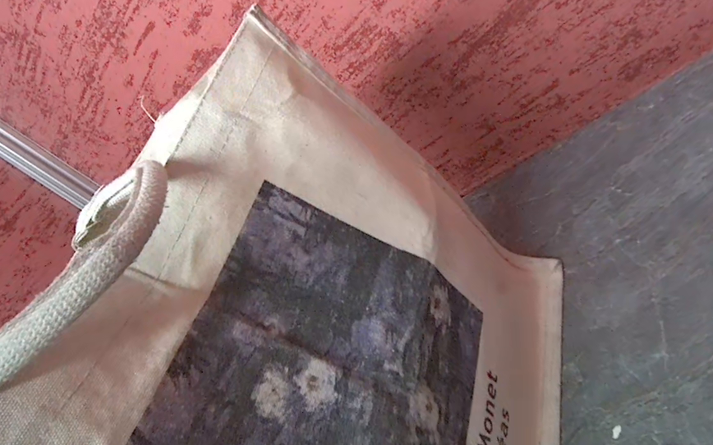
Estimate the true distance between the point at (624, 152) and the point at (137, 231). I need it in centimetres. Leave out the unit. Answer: 39.4
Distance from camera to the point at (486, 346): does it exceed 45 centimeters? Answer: No.
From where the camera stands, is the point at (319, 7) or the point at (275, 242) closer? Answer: point at (275, 242)
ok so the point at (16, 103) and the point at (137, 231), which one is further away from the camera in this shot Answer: point at (16, 103)
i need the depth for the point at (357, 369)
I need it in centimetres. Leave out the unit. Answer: 29.6
